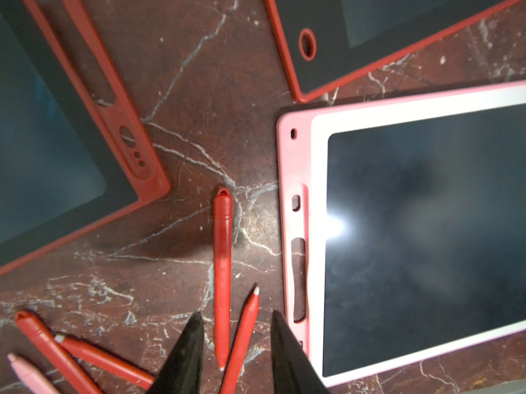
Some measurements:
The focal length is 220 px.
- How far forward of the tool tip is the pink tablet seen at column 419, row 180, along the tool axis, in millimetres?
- 53 millimetres
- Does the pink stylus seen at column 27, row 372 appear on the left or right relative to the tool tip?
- left
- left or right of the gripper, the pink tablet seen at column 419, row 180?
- right
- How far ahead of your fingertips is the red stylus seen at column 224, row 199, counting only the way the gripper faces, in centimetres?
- 3.5 centimetres
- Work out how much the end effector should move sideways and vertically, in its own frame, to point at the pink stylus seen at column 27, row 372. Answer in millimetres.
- left 116 millimetres, then down 51 millimetres
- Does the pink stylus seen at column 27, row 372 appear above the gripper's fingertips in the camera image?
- no
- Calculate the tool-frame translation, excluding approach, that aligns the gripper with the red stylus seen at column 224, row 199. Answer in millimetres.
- left 6 millimetres, then up 36 millimetres
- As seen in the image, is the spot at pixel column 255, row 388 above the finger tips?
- no
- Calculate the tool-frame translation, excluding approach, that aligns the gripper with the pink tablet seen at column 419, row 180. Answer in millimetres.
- right 103 millimetres, then up 38 millimetres
